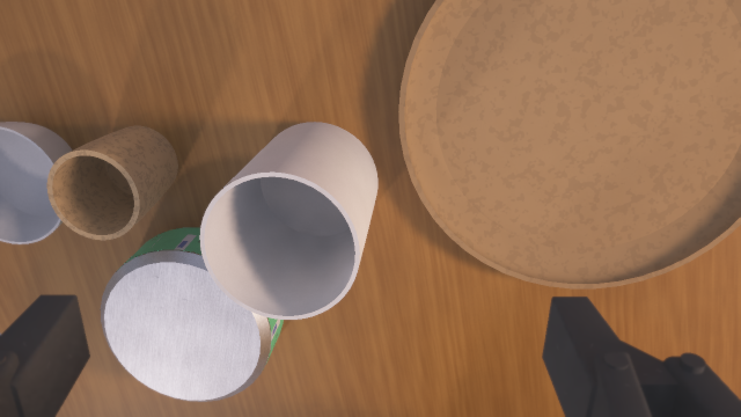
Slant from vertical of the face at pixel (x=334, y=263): 1 degree
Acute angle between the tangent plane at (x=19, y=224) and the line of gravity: 13 degrees
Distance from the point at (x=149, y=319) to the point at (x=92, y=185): 3 in
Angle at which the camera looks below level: 67 degrees
